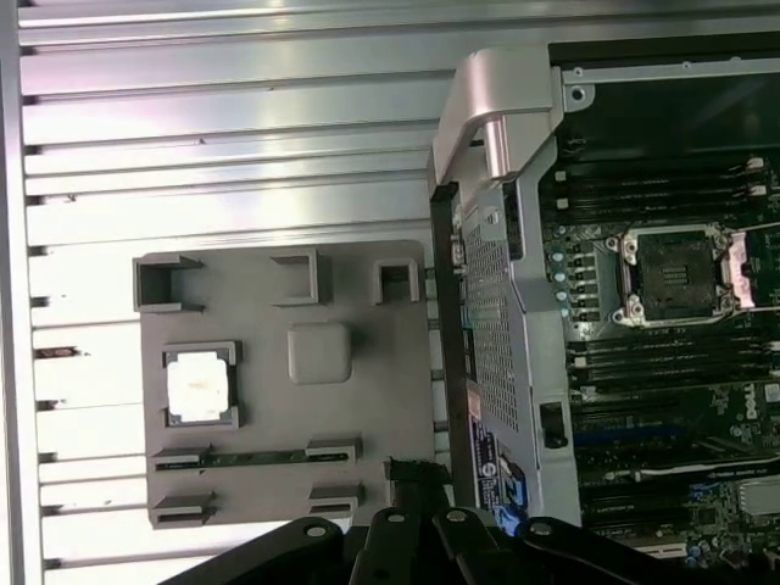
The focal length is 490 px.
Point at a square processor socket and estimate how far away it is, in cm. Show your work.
Position in the image: (670, 267)
Edge pixels: (622, 279), (720, 272)
Apparent size = √((720 − 622)² + (279 − 272)²) = 98 px
Actual size ≈ 7.7 cm
Depth = focal length × actual size / apparent size = 490 × 7.7 / 98 = 38.5 cm
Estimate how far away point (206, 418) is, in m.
0.35
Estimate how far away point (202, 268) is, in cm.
36.8
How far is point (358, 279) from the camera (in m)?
0.37
